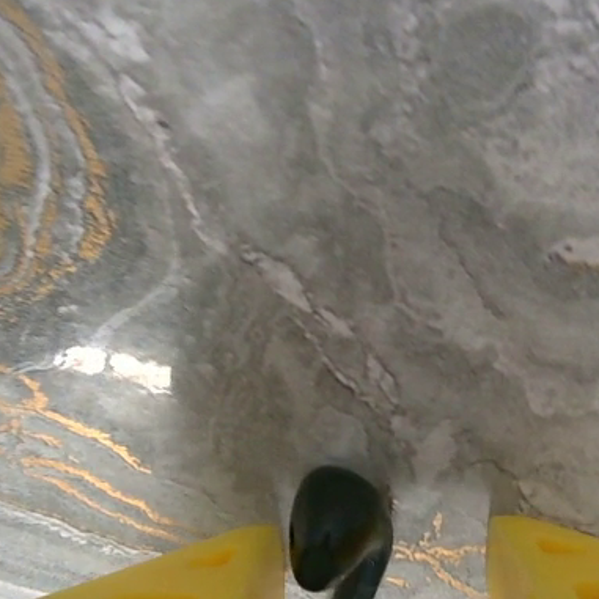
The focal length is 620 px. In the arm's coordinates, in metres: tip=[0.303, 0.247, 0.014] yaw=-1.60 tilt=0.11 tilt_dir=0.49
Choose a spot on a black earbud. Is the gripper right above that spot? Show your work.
Black earbud: pixel (337, 529)
Spot straight below the gripper: (384, 549)
Gap right in the image ≈ -0.005 m
Gap up in the image ≈ 0.011 m
Image right, in the arm's axes = (cos(yaw), sin(yaw)) = (cos(-1.60), sin(-1.60)) = (-0.029, -1.000)
Image up, in the arm's axes = (-sin(yaw), cos(yaw)) = (1.000, -0.029)
Move = gap right · image right + gap up · image up = -0.005 · (-0.029, -1.000) + 0.011 · (1.000, -0.029) = (0.011, 0.005) m
Goal = tip + move = (0.303, 0.247) + (0.011, 0.005) = (0.314, 0.252) m
Distance to move = √(0.011² + 0.005²) = 0.012 m
Lined up (within 0.02 m)? 0.012 < 0.02, so yes
